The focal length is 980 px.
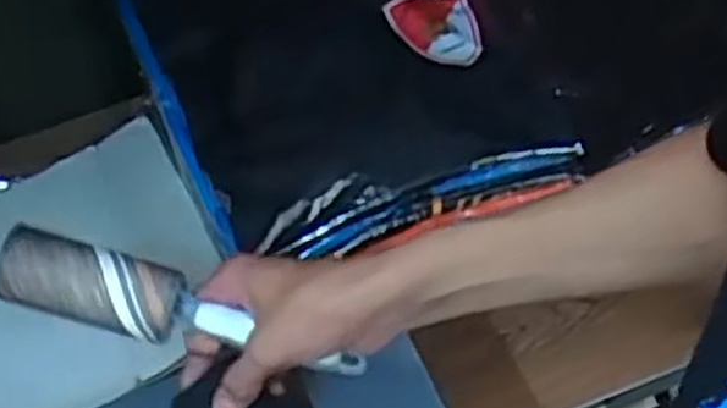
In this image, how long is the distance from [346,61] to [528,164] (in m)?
0.156

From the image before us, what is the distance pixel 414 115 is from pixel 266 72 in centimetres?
11.9

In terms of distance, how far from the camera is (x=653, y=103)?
2.619ft

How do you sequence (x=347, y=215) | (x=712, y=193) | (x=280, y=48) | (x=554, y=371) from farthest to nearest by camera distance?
(x=554, y=371), (x=280, y=48), (x=347, y=215), (x=712, y=193)

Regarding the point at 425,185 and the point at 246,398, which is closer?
the point at 246,398

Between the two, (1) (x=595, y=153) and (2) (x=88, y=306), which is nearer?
(2) (x=88, y=306)

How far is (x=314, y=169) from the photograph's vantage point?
69.0 centimetres

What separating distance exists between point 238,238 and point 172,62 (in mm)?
163

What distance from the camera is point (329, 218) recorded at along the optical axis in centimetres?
67.0

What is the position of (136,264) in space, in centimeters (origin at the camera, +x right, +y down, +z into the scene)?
(-13.4, 3.6, 57.1)

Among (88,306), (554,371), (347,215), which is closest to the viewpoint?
(88,306)

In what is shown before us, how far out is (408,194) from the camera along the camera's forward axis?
2.223 ft

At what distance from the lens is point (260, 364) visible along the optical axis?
1.780 ft

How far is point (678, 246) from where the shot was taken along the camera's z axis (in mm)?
522

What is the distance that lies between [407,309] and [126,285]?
0.162 meters

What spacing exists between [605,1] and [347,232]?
1.219 ft

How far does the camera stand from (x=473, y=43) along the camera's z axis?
766mm

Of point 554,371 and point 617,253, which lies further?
point 554,371

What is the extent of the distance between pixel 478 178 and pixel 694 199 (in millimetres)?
203

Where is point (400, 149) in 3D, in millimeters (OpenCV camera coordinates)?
(26, -38, 703)

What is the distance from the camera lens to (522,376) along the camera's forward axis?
3.687ft

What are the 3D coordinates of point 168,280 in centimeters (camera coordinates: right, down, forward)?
(-11.4, 4.5, 56.8)

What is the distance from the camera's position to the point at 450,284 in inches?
21.03
